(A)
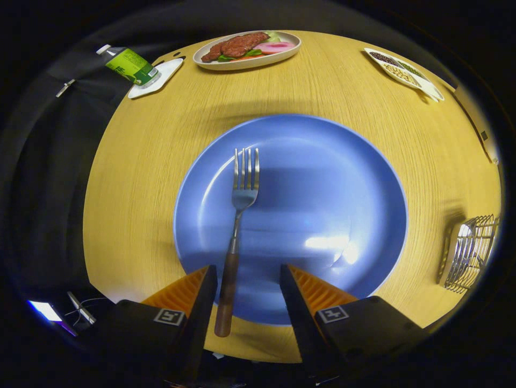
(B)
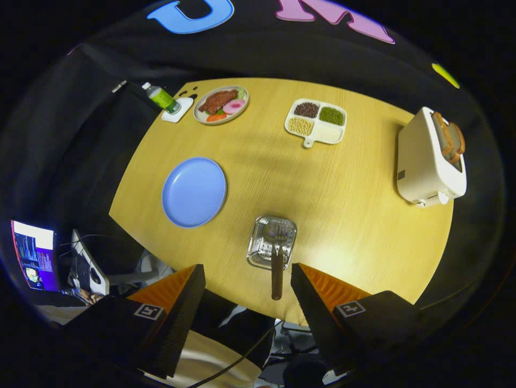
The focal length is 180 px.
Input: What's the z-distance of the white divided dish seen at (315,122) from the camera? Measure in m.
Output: 0.414m
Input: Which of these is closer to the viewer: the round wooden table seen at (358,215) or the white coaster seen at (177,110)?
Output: The round wooden table
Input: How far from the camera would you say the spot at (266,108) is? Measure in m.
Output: 0.493m
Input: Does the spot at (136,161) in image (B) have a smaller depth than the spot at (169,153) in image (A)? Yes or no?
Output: No
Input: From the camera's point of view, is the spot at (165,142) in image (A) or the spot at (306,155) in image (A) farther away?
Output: The spot at (165,142) in image (A)
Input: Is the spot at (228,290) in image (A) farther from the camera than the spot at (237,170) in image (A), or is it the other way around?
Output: The spot at (237,170) in image (A)
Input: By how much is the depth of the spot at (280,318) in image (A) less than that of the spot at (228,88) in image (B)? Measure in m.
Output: 0.413m
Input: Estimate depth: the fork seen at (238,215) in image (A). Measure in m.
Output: 0.155m
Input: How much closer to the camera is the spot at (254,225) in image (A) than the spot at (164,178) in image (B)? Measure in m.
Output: 0.346m
